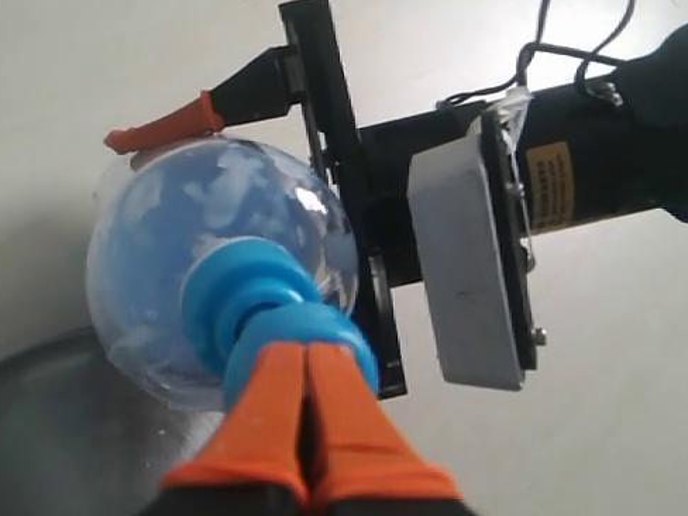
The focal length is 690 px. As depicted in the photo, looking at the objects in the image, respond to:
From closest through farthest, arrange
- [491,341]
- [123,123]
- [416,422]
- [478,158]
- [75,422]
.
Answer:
[478,158], [491,341], [75,422], [123,123], [416,422]

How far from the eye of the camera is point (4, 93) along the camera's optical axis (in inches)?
13.94

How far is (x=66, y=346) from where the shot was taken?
1.070ft

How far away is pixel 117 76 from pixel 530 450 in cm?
34.7

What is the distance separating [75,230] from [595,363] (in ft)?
1.211

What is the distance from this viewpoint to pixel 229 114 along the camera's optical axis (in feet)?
0.760

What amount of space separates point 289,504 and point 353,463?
1.1cm

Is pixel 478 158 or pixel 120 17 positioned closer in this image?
pixel 478 158

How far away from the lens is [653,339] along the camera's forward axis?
21.85 inches

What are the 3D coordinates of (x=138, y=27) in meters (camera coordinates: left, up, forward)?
(0.123, 0.138, 0.404)

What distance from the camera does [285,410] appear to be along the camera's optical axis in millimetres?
93

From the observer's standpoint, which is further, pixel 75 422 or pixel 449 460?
pixel 449 460

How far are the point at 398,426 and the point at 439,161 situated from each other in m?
0.246

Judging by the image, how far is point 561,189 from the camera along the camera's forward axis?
0.832 ft

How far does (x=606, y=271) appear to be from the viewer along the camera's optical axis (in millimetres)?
550

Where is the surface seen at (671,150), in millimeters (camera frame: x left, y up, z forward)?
(-112, 37, 245)

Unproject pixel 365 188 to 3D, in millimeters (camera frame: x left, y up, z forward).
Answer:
(-8, 24, 241)

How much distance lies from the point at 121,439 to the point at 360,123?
0.252 meters

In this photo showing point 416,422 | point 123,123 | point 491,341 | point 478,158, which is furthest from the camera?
point 416,422

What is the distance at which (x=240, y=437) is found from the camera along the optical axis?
0.086 meters

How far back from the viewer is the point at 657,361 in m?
0.551

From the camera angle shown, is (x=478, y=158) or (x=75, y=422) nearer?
(x=478, y=158)

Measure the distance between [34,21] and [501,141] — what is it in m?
0.286
